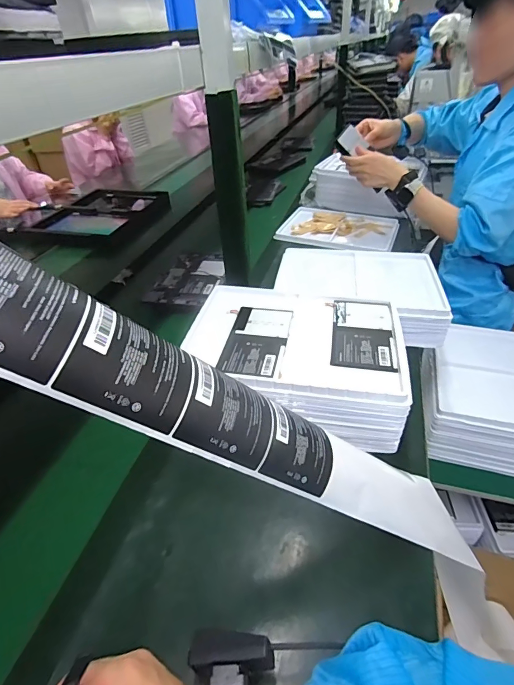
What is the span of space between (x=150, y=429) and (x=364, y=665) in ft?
0.846

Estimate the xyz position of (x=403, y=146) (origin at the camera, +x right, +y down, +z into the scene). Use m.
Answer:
(0.411, -0.549, 1.091)

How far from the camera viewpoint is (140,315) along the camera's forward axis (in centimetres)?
80.4

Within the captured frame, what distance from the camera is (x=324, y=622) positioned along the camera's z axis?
0.394 m

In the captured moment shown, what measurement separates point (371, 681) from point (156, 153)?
92.88 inches

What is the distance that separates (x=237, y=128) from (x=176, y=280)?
0.373 metres

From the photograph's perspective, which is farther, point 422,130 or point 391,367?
point 422,130

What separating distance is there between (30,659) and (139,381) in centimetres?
33.1

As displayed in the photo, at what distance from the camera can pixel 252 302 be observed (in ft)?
2.209

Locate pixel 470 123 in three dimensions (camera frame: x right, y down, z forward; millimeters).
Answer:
(567, -580, 1031)

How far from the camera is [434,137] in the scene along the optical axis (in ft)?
3.731

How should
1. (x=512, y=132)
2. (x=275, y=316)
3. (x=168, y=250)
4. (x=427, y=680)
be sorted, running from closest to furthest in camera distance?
(x=427, y=680) < (x=275, y=316) < (x=512, y=132) < (x=168, y=250)

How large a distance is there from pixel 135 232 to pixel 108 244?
0.162 meters

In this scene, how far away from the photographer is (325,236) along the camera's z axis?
1081 mm

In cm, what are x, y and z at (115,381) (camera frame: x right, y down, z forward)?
(-8.6, 2.4, 23.6)

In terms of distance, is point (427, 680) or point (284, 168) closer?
point (427, 680)

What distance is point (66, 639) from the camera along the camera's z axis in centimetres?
37.6

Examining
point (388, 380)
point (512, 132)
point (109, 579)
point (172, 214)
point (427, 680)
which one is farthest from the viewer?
point (172, 214)

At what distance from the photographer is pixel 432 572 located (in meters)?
0.421

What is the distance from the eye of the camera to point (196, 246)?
1053 mm

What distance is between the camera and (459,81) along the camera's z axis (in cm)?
146.7

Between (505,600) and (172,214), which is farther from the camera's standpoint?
(172,214)

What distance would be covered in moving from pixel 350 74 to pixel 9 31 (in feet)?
5.725
